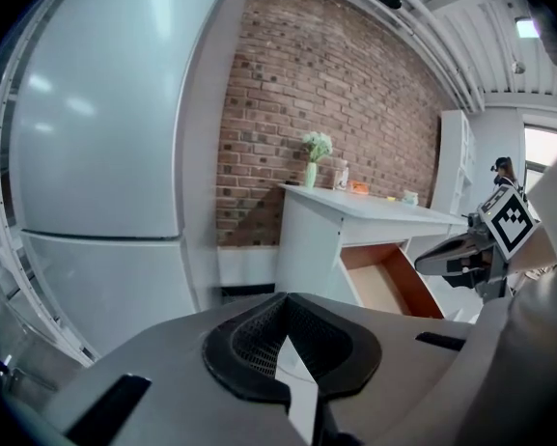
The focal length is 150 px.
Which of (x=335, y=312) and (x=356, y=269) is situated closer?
(x=335, y=312)

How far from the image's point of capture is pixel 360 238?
12.46 inches

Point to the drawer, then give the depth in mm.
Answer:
[397,280], 404 mm

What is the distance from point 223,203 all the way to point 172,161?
0.636 m

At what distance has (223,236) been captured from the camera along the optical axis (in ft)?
2.704

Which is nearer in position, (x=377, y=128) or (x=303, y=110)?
(x=303, y=110)

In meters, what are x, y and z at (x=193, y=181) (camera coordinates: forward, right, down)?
(0.258, -0.165, -0.081)

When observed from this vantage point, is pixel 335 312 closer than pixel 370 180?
Yes

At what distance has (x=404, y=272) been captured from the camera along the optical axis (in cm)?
38.1

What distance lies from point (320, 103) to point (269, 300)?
0.985 m

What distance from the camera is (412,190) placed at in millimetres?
1109

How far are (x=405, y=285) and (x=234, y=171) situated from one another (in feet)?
2.887

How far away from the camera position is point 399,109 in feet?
2.616

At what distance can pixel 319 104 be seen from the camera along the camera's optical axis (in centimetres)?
69.1

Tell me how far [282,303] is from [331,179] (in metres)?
0.905

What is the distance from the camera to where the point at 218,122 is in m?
0.525

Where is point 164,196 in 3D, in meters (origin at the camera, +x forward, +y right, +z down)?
(0.158, -0.143, -0.033)

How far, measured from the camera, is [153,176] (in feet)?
0.478
